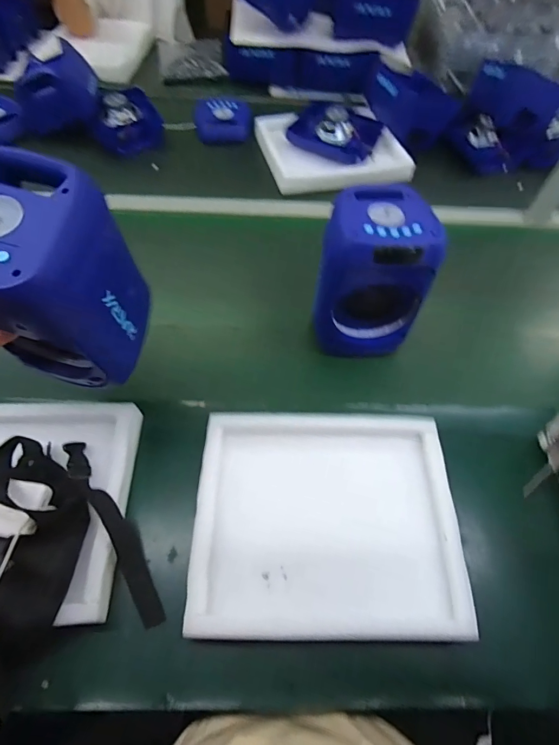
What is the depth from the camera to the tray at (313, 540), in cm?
55.2
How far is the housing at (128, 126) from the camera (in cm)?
108.7
